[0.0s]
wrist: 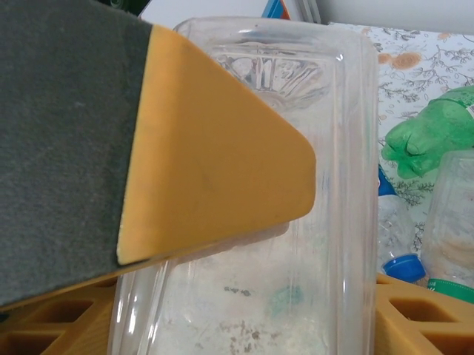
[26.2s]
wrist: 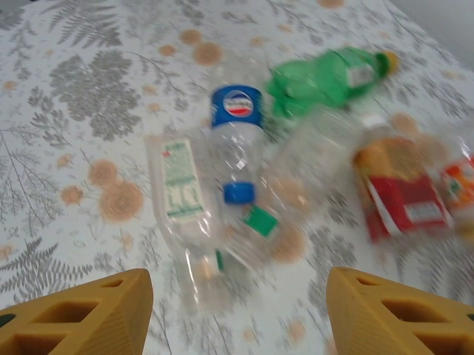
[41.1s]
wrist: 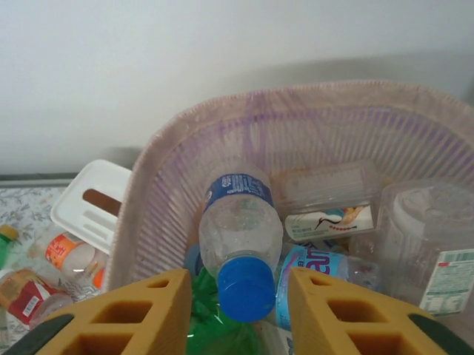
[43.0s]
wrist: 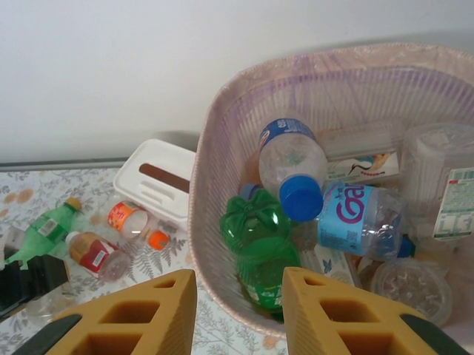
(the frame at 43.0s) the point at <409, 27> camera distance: 385mm
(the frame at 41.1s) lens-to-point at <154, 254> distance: 213mm
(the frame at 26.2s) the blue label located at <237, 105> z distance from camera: 280mm
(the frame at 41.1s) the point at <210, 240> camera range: 186mm
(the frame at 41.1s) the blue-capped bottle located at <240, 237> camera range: 177mm
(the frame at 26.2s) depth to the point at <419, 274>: 271mm
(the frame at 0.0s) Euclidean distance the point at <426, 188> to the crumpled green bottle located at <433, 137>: 65mm
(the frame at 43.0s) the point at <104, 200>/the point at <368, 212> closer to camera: the point at <368, 212>
